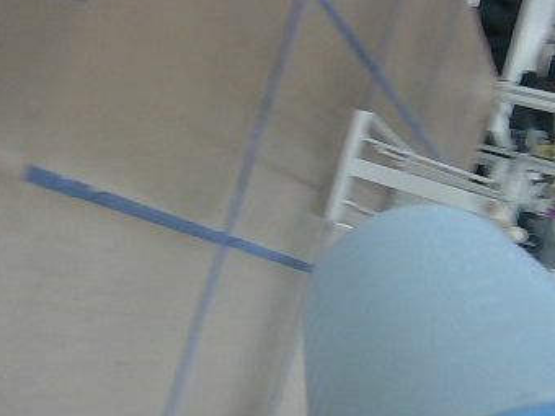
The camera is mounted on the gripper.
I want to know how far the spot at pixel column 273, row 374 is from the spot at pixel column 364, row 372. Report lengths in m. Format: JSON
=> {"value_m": 0.731}
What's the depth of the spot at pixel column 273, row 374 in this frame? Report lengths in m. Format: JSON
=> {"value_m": 0.853}
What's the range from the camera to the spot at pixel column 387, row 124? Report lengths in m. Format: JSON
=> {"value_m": 0.964}
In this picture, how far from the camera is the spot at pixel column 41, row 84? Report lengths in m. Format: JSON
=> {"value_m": 0.404}
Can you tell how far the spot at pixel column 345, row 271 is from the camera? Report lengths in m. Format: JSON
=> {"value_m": 0.177}
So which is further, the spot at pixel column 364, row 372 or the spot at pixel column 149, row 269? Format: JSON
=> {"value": "spot at pixel column 149, row 269"}
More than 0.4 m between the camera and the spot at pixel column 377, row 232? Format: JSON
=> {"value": false}
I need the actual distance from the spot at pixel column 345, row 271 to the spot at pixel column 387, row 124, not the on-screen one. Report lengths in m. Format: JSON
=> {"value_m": 0.805}
